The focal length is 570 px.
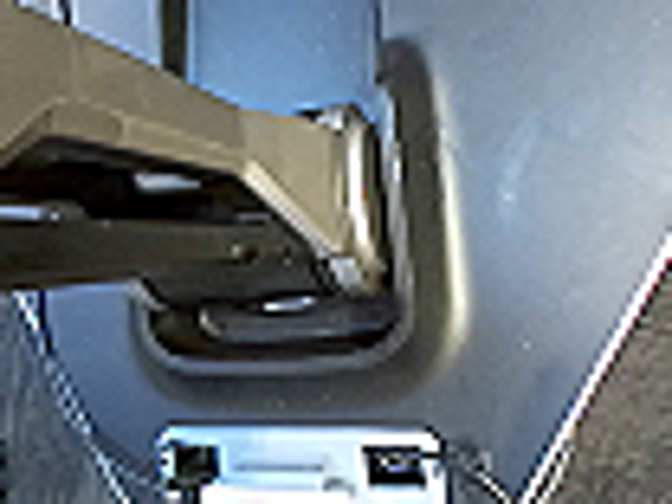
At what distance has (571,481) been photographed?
0.673 metres

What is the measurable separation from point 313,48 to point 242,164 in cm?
25.6

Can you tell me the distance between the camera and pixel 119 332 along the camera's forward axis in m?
0.477

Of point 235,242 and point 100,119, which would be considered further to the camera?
point 235,242

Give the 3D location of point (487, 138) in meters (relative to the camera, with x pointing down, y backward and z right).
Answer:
(-0.079, -0.408, 0.105)

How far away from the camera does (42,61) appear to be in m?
0.151

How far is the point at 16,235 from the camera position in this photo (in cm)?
14.6

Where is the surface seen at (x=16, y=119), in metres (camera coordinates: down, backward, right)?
(-0.034, -0.140, -0.083)

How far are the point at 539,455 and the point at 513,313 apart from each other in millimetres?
94

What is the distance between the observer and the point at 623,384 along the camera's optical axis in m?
0.656

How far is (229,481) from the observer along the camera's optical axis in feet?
1.390

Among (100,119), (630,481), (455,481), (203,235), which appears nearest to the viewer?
(100,119)

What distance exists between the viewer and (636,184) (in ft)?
1.241

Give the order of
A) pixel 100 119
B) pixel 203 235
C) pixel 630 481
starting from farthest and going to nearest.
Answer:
pixel 630 481
pixel 203 235
pixel 100 119

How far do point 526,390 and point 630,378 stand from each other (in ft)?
1.120

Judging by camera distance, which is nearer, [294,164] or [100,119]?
[100,119]

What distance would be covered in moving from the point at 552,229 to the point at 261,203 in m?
0.206

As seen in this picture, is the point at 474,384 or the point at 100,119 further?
the point at 474,384

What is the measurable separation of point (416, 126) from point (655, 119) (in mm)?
151

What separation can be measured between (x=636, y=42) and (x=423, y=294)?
21.4 centimetres

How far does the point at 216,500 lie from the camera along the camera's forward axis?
41.5cm

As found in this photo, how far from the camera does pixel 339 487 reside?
1.304 ft

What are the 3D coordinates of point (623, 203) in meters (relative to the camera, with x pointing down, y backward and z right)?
(-0.031, -0.379, 0.183)
